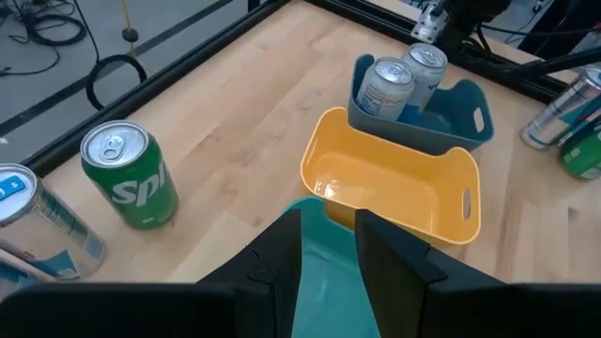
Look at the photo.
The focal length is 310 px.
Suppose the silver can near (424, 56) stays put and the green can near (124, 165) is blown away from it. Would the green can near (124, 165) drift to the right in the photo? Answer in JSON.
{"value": "no"}
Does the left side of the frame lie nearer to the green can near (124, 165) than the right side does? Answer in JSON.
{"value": "yes"}
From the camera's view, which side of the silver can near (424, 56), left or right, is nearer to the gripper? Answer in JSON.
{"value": "left"}
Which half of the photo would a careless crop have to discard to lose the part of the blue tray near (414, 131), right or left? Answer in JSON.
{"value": "right"}
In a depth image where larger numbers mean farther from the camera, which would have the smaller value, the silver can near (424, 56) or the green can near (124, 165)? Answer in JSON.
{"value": "the green can"}
